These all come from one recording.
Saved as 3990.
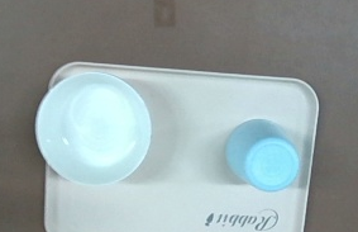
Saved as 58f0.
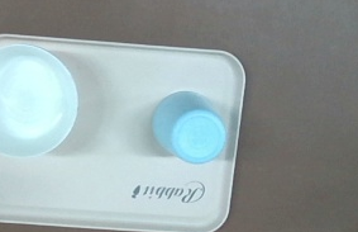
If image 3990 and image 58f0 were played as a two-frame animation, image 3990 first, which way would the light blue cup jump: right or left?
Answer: left
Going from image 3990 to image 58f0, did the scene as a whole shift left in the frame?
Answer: yes
